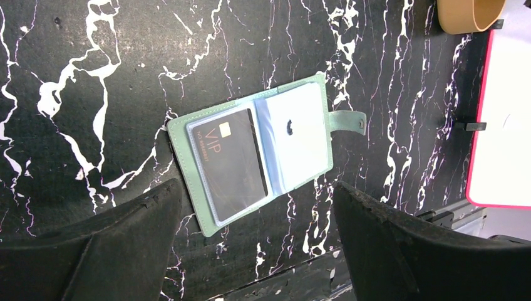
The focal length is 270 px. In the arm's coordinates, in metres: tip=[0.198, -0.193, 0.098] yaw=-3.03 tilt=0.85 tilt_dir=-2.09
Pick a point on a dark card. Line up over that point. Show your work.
Dark card: pixel (228, 164)
Going straight down, the gripper lands at: (203, 157)
Offset right in the picture ≈ 0.021 m
Offset up in the picture ≈ -0.009 m
Picture right, in the arm's axes = (cos(yaw), sin(yaw)) = (cos(-3.03), sin(-3.03)) = (-0.994, -0.111)
Picture up, in the arm's axes = (-sin(yaw), cos(yaw)) = (0.111, -0.994)
Move = offset right · picture right + offset up · picture up = 0.021 · (-0.994, -0.111) + (-0.009) · (0.111, -0.994) = (-0.022, 0.007) m
New position = tip + move = (0.198, -0.193) + (-0.022, 0.007) = (0.176, -0.186) m
Distance to move = √((-0.022)² + 0.007²) = 0.023 m
Already lined up (within 0.02 m)? 0.023 ≥ 0.02, so no
